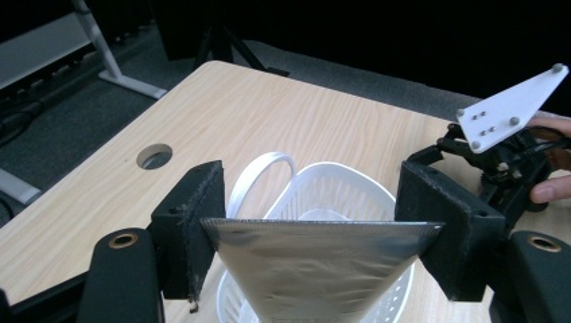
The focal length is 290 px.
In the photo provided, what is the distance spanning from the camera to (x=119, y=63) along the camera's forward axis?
1797 mm

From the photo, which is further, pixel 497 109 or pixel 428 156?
pixel 428 156

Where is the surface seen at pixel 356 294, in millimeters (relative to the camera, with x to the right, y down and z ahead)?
(20, 38, 83)

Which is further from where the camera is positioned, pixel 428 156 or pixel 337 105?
pixel 337 105

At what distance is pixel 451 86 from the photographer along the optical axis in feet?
4.107

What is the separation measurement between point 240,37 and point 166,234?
1.790 metres

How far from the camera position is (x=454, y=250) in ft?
0.231

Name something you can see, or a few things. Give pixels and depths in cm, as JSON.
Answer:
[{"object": "basket", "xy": [350, 174], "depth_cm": 25.8}, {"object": "pouch", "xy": [317, 269], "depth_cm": 7.6}]

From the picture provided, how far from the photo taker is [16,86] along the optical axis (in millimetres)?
1592

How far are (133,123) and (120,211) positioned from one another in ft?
0.542

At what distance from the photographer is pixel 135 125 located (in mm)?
452

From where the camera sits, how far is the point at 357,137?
0.425 meters

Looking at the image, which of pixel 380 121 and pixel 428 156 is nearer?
pixel 428 156

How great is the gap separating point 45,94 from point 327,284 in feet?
6.831

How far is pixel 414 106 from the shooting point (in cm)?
137.0

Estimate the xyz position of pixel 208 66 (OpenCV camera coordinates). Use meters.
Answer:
(-0.148, -0.182, 0.557)

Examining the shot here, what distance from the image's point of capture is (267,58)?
1.670 m

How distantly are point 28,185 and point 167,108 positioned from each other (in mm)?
1079
